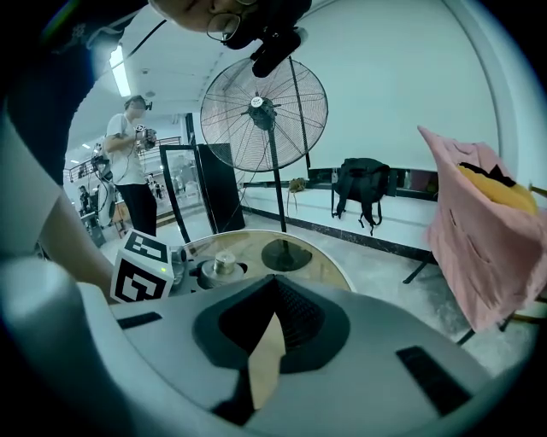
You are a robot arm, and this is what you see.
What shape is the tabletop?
The tabletop is round.
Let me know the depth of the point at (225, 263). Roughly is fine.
around 19 cm
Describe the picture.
A fisheye view from a gripper shows a round table with a black-and-white marker cube, with a standing fan, a black backpack, a pink cloth draped over a chair and people around the room.
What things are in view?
Fan, backpack, pink cloth, marker cube, round table, people
